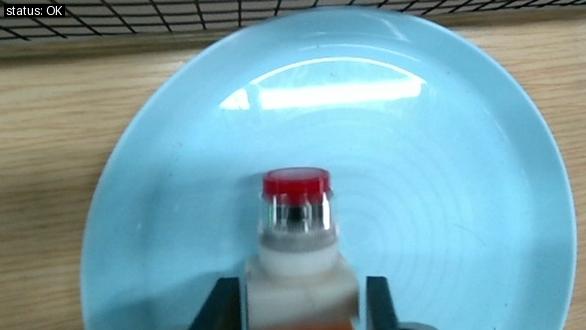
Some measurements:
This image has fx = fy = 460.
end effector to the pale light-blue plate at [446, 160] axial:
6.2 cm.
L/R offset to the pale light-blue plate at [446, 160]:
Right by 6.6 cm.
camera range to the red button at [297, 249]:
15.9 cm.
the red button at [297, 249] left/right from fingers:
Left by 0.2 cm.
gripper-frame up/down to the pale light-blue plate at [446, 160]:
Up by 4.2 cm.
